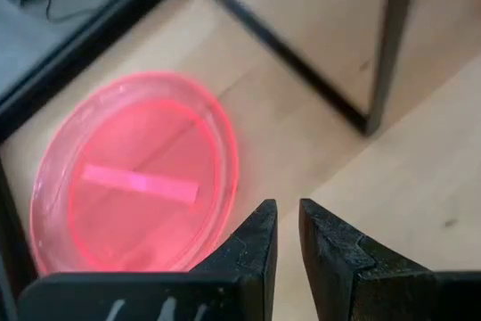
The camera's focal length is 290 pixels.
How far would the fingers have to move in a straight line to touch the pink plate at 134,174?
14.6 centimeters
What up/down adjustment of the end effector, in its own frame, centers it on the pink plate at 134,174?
down 2.5 centimeters
